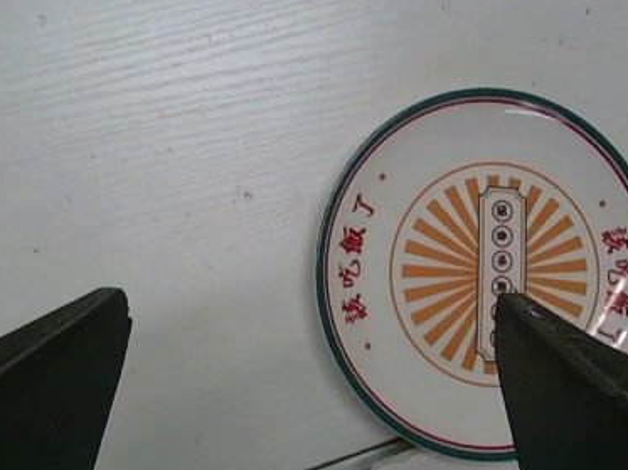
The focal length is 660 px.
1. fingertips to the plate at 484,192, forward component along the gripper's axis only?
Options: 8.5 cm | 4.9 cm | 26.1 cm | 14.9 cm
14.9 cm
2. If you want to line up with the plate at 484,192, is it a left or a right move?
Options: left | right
right
